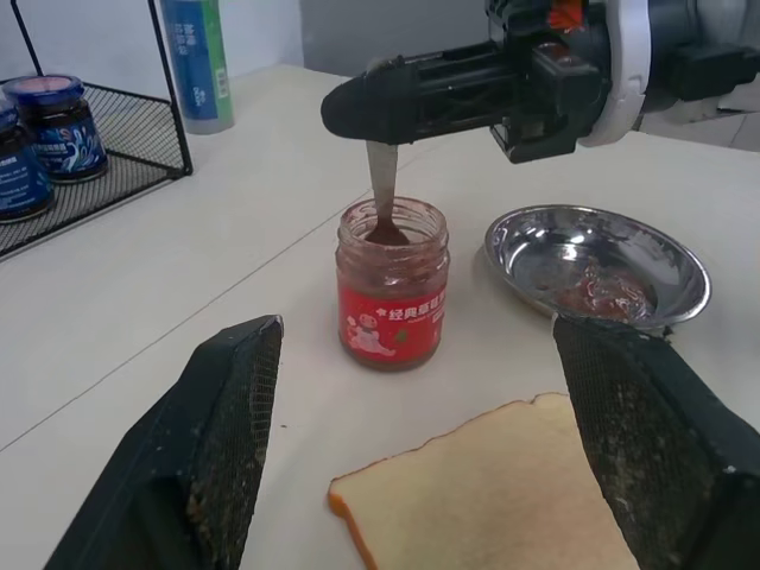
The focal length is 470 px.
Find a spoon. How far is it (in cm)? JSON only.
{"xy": [380, 191], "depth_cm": 22.3}
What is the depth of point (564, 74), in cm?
14.6
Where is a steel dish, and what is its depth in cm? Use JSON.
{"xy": [600, 257], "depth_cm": 33.5}
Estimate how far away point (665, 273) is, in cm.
30.7
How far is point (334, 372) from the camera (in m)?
0.25
